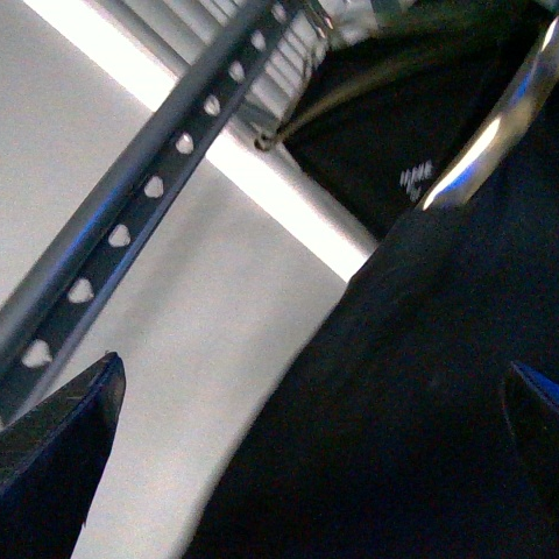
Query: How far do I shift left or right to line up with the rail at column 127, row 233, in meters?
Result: left by 0.128
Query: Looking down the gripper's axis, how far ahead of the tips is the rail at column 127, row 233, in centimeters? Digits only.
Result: 29.1
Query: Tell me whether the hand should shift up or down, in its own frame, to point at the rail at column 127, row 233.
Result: down
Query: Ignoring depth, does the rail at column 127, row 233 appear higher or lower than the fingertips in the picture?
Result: higher
